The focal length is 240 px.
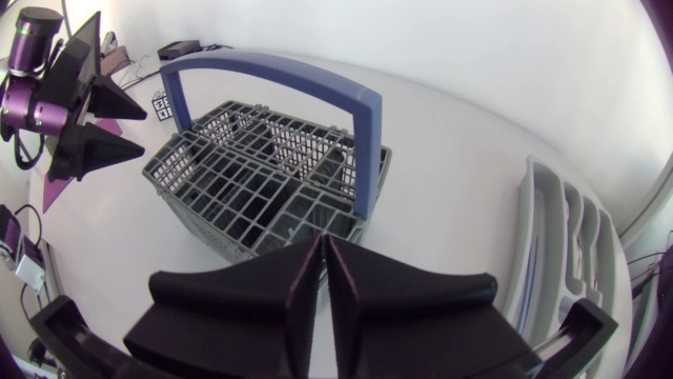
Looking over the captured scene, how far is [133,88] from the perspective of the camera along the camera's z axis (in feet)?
2.155

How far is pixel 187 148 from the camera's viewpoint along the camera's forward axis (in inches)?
8.35

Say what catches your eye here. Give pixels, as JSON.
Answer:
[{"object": "light grey drawer tray", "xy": [549, 244]}]

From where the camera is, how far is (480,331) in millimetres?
32

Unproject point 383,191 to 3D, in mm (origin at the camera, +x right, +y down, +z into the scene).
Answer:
(81, 20, 337)

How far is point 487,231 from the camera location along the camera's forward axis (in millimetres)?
286

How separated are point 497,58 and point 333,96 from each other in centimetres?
58.2

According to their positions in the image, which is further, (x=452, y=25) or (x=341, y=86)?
(x=452, y=25)

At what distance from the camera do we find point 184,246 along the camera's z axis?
0.882 ft

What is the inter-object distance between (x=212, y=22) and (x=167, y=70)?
896 mm

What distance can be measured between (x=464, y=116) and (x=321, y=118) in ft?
1.107

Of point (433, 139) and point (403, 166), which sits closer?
point (403, 166)

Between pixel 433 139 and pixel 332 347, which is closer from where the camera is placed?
pixel 332 347

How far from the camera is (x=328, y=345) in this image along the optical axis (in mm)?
200

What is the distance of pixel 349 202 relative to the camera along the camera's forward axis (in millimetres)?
168

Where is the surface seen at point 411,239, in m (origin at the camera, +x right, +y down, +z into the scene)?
(0.108, 0.079, 0.284)

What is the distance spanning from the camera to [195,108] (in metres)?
0.497

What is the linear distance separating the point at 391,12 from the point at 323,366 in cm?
70.7
